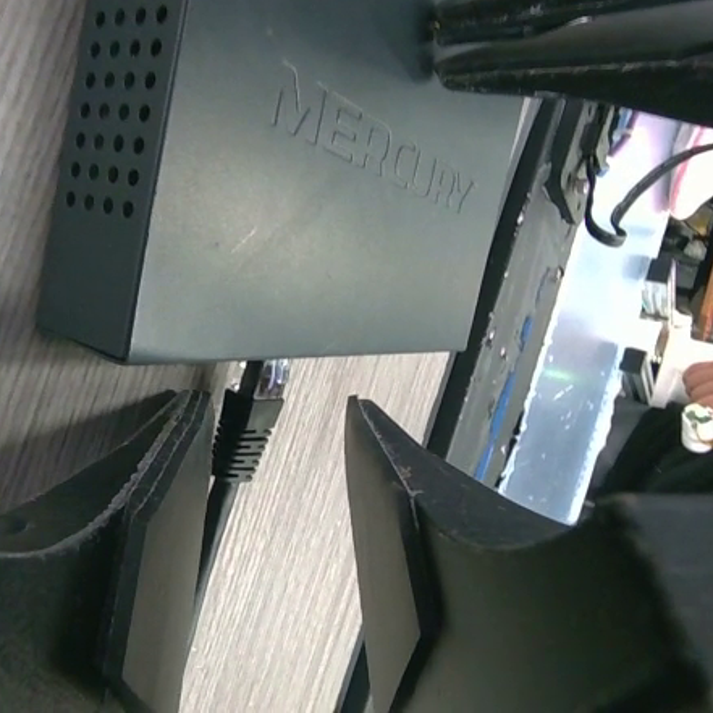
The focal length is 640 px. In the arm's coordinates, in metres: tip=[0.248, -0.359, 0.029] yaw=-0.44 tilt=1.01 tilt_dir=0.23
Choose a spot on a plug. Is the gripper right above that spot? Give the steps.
Plug: at (248, 421)
Going straight down, the gripper lands at: (267, 404)
Offset right in the picture ≈ -0.006 m
Offset up in the picture ≈ -0.002 m
Picture right, in the arm's axes = (cos(yaw), sin(yaw)) = (cos(-0.44), sin(-0.44)) = (0.905, -0.426)
Picture up, in the arm's axes = (-sin(yaw), cos(yaw)) = (0.426, 0.905)
Move = offset right × picture right + offset up × picture up = -0.006 × (0.905, -0.426) + (-0.002) × (0.426, 0.905) = (-0.006, 0.001) m
New position = tip + move = (0.248, -0.359) + (-0.006, 0.001) = (0.242, -0.358) m
Length of the move = √((-0.006)² + 0.001²) = 0.006 m
Lined up (within 0.02 m)? 0.006 < 0.02, so yes
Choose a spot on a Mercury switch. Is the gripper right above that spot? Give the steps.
Mercury switch: at (303, 180)
Going straight down, the gripper lands at: (267, 404)
Offset right in the picture ≈ -0.001 m
Offset up in the picture ≈ 0.052 m
Picture right, in the arm's axes = (cos(yaw), sin(yaw)) = (cos(-0.44), sin(-0.44)) = (0.905, -0.426)
Picture up, in the arm's axes = (-sin(yaw), cos(yaw)) = (0.426, 0.905)
Move = offset right × picture right + offset up × picture up = -0.001 × (0.905, -0.426) + 0.052 × (0.426, 0.905) = (0.021, 0.047) m
New position = tip + move = (0.248, -0.359) + (0.021, 0.047) = (0.269, -0.312) m
Length of the move = √(0.021² + 0.047²) = 0.051 m
Lined up (within 0.02 m)? 0.051 ≥ 0.02, so no
